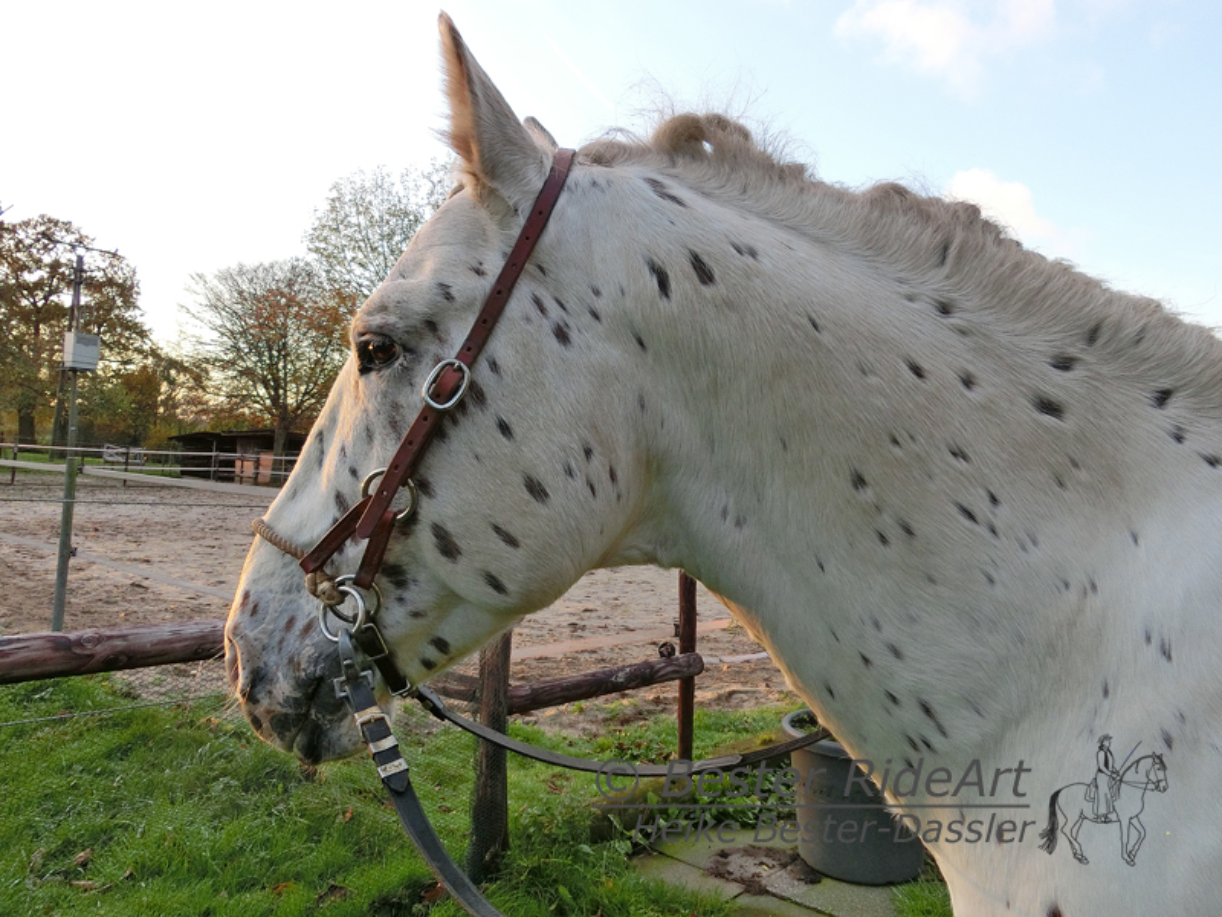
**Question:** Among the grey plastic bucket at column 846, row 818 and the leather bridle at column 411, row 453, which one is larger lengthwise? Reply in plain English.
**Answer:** The leather bridle is physically larger.

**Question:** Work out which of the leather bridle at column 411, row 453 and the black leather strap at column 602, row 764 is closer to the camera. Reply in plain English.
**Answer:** It looks like the leather bridle is nearer.

